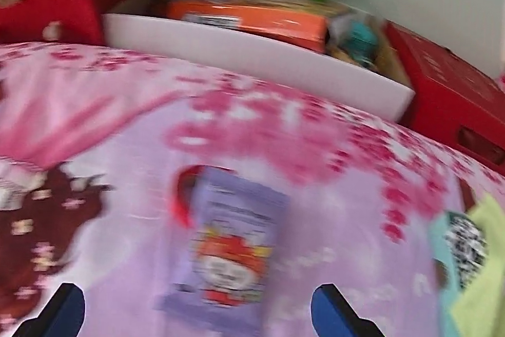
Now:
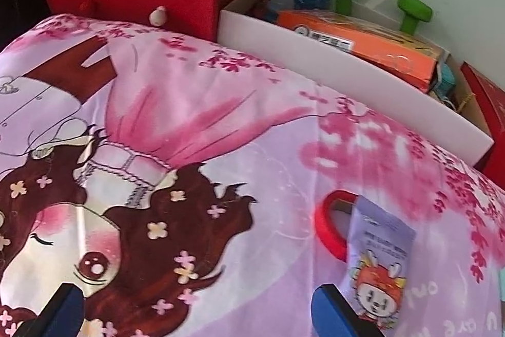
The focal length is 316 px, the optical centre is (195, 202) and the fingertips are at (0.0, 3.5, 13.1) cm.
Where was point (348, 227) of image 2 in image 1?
[190, 200]
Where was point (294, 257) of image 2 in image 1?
[144, 236]
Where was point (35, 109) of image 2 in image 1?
out of view
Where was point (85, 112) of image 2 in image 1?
out of view
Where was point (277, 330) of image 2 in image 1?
[124, 308]
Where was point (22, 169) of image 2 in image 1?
out of view
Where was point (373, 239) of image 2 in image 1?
[226, 209]
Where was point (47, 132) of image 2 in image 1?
out of view
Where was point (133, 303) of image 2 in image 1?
[2, 291]
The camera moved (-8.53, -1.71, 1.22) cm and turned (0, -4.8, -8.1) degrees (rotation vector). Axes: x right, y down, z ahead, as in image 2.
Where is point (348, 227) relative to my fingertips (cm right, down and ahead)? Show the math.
Same point in image 1: (190, 200)
Lens distortion: too large to triangulate
Estimated depth ≈ 22.0 cm
Right of the camera ≈ 11.6 cm
Down from the camera ≈ 1.9 cm
From the fingertips = (right, down, depth) - fingertips = (11.6, 1.9, 22.0) - (0.0, 3.5, 13.1) = (11.6, -1.6, 8.9) cm
Between the fingers? no
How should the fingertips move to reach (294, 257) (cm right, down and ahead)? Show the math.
Same point in image 1: (144, 236)
Lens distortion: small
Corrected for the turn = (144, 236) rotated by (0, 4.8, 8.1) degrees = (167, 230)
Parallax in x = 167 - 294 = -127 px
Pixels from centre = 167 - 195 = -28 px
Depth = (focal length · move right - pixels from centre · move ahead) / parallax = (316 · (-8.53) - (-28) · 1.22) / (-127) = (-2695.48 - (-34.16)) / (-127) = -2661.32 / (-127) = 21.0 cm
Right of the camera ≈ 6.9 cm
Down from the camera ≈ 3.8 cm
From the fingertips = (right, down, depth) - fingertips = (6.9, 3.8, 21.0) - (0.0, 3.5, 13.1) = (6.9, 0.3, 7.9) cm
Between the fingers? no
